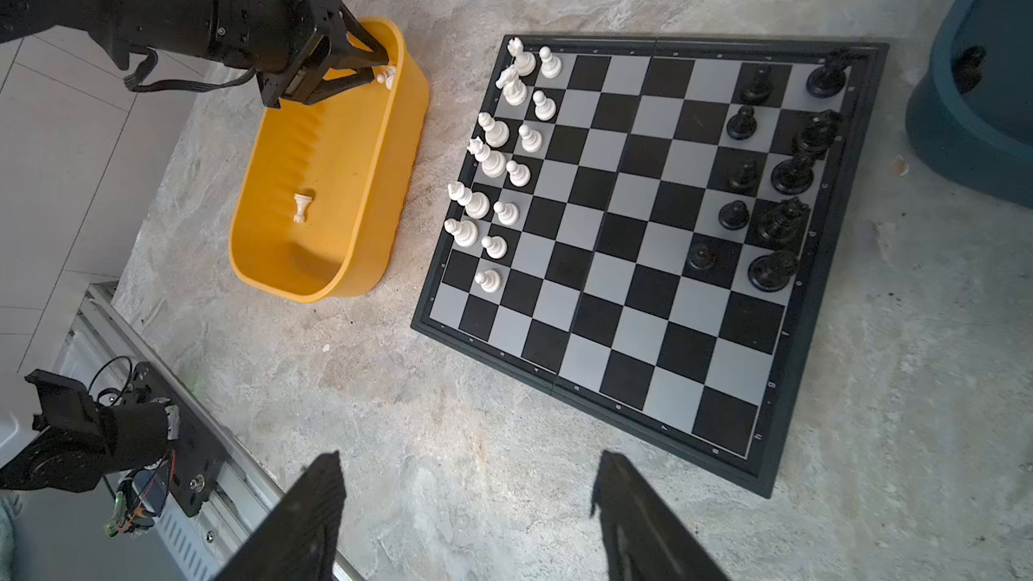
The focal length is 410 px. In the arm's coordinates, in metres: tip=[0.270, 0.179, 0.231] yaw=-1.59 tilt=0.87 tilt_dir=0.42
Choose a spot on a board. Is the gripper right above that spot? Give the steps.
Board: pixel (618, 304)
Going straight down, the gripper lands at: (601, 413)
Offset right in the image ≈ 0.018 m
Offset up in the image ≈ 0.063 m
Image right, in the arm's axes = (cos(yaw), sin(yaw)) = (cos(-1.59), sin(-1.59)) = (-0.019, -1.000)
Image up, in the arm's axes = (-sin(yaw), cos(yaw)) = (1.000, -0.019)
Move = offset right × image right + offset up × image up = 0.018 × (-0.019, -1.000) + 0.063 × (1.000, -0.019) = (0.063, -0.019) m
Target = tip + move = (0.270, 0.179) + (0.063, -0.019) = (0.333, 0.160) m
Distance to move = √(0.063² + (-0.019)²) = 0.066 m
Lined up (within 0.02 m)? 0.066 ≥ 0.02, so no
